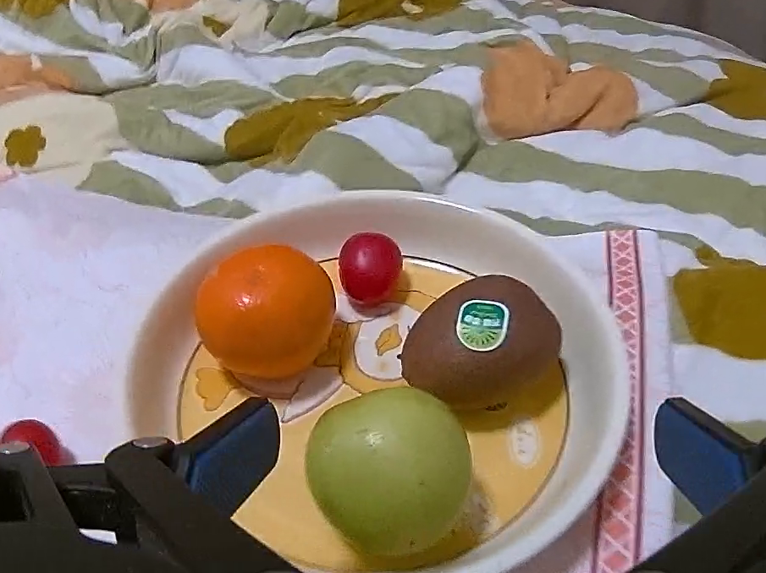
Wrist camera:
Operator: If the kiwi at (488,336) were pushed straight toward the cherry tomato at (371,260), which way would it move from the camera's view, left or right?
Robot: Left
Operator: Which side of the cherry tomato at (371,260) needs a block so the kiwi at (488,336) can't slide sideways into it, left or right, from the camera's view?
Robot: Right
